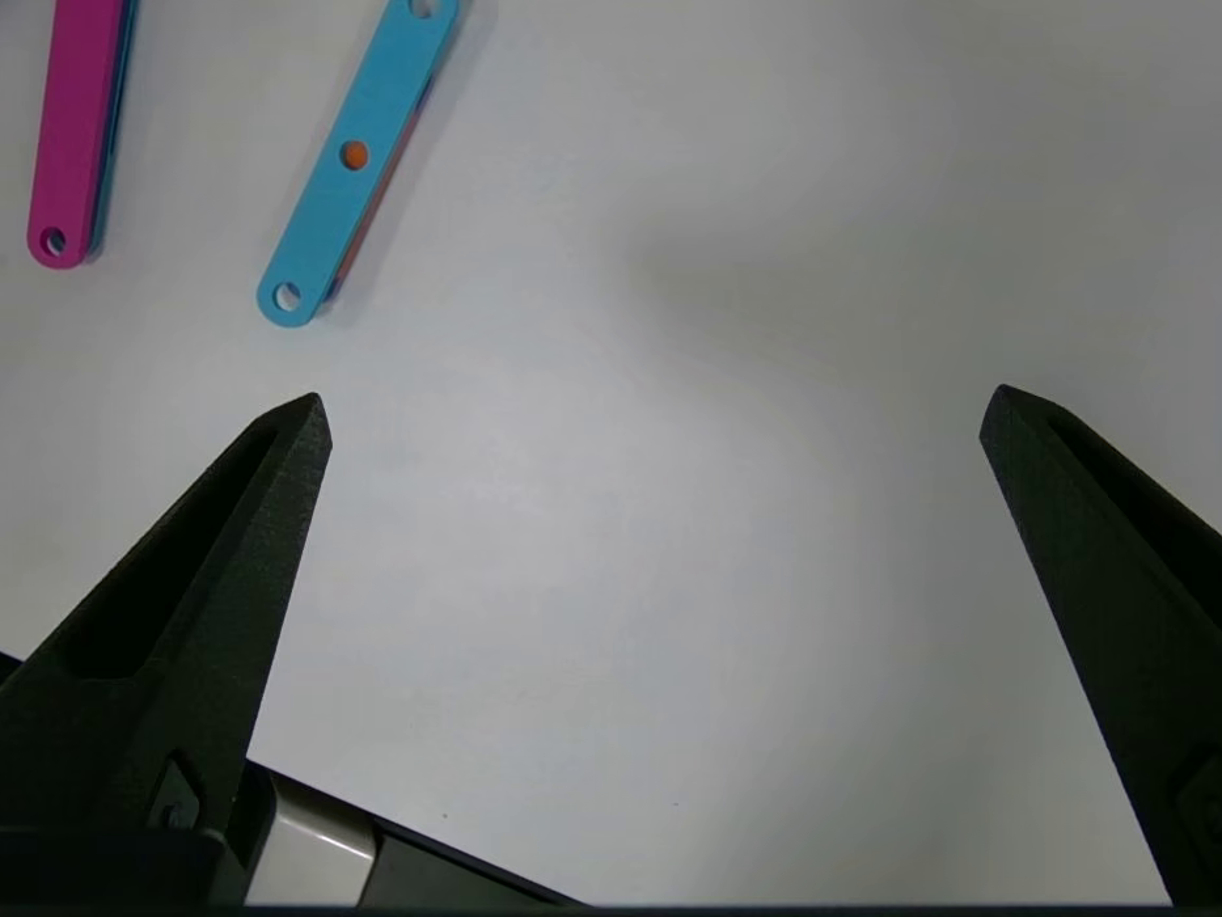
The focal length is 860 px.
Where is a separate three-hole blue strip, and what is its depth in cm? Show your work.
Pixel: (406, 47)
Endpoints: (329, 134), (390, 162)
Apparent size = √((390 - 329)² + (162 - 134)²) = 67 px
Real size ≈ 2.1 cm
Distance from the camera = focal length × real size / apparent size = 860 × 2.1 / 67 = 27.0 cm
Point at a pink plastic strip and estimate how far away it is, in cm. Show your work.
Pixel: (75, 148)
Endpoints: (42, 115), (106, 123)
Apparent size = √((106 - 42)² + (123 - 115)²) = 64 px
Real size ≈ 2.2 cm
Distance from the camera = focal length × real size / apparent size = 860 × 2.2 / 64 = 29.6 cm
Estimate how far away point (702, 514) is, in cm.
28.9
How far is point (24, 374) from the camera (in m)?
0.307
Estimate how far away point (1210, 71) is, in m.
0.251
